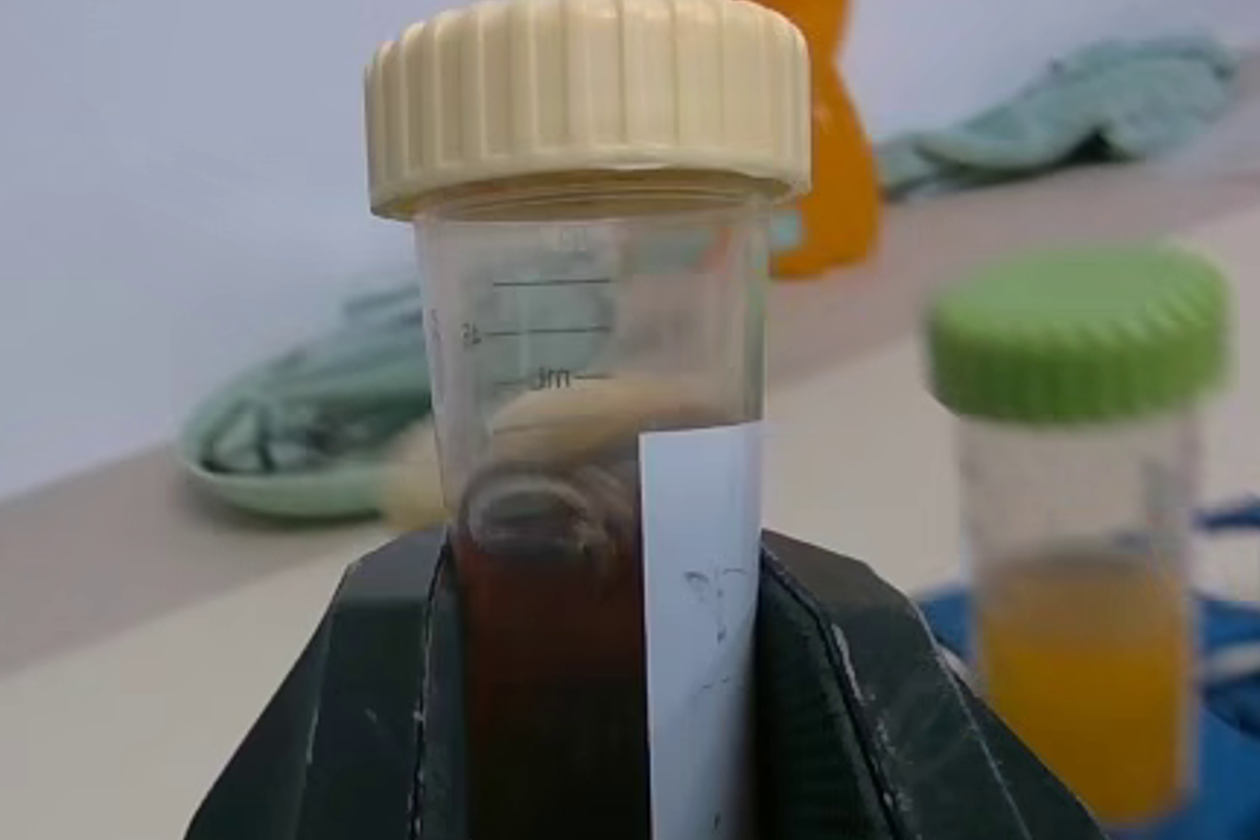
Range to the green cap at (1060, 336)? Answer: Approx. 13 centimeters
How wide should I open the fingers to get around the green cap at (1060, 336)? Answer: Approx. 3 centimeters
